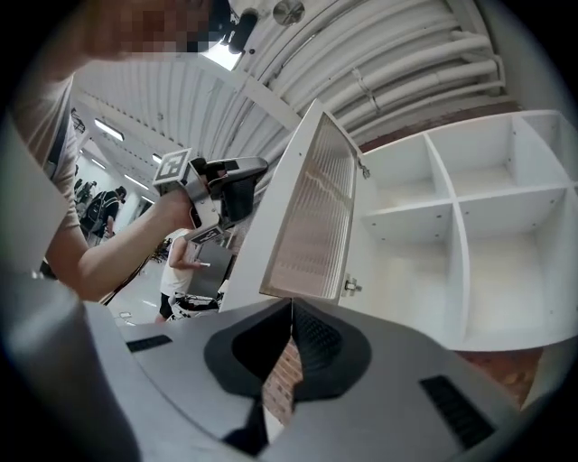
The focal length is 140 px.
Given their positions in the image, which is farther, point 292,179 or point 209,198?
point 292,179

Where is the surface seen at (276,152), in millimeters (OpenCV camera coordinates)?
(-152, -838, 1330)

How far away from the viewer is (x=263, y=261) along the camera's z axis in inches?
7.96

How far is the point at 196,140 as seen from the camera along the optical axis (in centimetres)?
181.8

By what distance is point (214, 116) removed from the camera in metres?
1.371

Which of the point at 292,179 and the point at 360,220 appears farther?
the point at 360,220

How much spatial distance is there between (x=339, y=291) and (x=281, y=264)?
18.0 cm

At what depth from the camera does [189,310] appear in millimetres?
822

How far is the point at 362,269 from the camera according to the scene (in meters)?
0.385

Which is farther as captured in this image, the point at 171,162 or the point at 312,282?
the point at 312,282

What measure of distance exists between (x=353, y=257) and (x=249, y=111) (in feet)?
6.154

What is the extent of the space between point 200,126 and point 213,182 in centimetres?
240.1

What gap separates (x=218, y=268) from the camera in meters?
1.932

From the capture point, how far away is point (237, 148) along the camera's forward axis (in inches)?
73.71

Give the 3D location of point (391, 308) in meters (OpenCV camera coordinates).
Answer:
(0.357, 0.273, 0.384)

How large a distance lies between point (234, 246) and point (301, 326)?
256.7 cm

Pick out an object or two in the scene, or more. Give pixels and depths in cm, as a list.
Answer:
- hinge (351, 287): 33.2 cm

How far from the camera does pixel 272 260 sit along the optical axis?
212 millimetres
